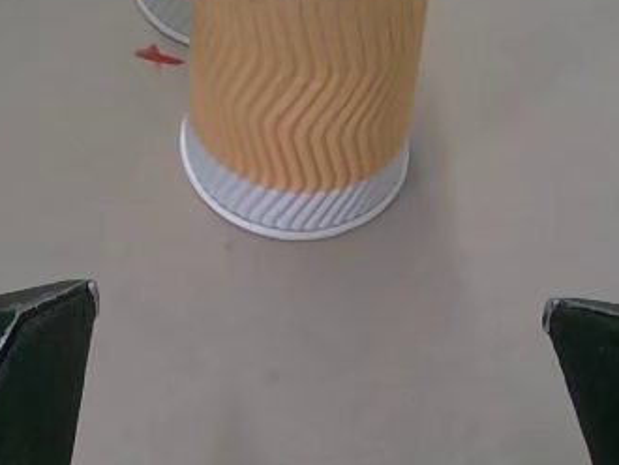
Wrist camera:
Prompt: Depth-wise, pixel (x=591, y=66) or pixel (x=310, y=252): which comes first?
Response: pixel (x=310, y=252)

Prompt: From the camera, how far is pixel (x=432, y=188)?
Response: around 244 mm

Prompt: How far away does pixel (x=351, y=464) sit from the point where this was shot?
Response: around 190 mm

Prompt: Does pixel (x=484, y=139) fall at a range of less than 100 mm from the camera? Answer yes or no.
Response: no

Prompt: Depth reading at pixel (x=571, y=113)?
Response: around 267 mm

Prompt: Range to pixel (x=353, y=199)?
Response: around 219 mm

